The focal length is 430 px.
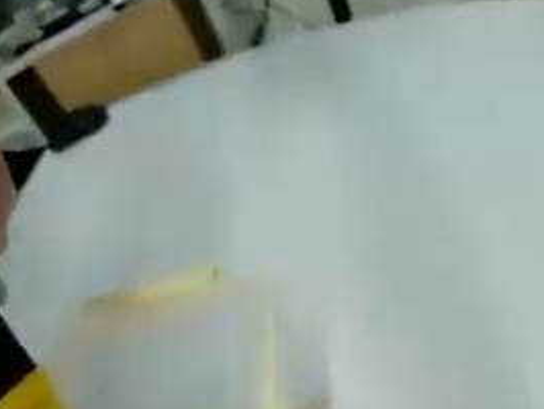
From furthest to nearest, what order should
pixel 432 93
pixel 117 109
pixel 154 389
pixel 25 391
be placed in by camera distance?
pixel 117 109, pixel 432 93, pixel 154 389, pixel 25 391

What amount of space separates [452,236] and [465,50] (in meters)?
0.263

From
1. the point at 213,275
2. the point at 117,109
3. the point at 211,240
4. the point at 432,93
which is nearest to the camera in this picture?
the point at 213,275

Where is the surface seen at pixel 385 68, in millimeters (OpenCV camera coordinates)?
(112, -137, 404)

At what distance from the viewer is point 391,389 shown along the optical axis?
0.178m

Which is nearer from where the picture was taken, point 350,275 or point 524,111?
point 350,275

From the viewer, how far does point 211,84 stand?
0.503 metres

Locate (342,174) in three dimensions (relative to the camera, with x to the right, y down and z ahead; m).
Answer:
(0.049, -0.022, 0.299)

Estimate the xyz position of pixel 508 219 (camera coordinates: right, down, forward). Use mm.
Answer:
(138, 1, 229)

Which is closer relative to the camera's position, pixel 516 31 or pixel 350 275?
pixel 350 275

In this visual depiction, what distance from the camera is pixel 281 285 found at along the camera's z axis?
0.797ft

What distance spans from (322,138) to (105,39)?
171.9cm

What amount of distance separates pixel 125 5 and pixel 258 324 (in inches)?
17.74

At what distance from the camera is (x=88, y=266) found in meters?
0.320

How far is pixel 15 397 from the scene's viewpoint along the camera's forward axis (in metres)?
0.088

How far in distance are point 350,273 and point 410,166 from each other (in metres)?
0.097

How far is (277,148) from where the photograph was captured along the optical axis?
35.1cm

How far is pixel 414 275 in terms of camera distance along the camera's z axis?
0.725 ft

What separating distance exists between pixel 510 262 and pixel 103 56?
6.317ft

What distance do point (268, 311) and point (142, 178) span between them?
0.704ft

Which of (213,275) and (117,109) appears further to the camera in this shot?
(117,109)

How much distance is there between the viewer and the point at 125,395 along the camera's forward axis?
8.57 inches

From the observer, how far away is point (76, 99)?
1.907m
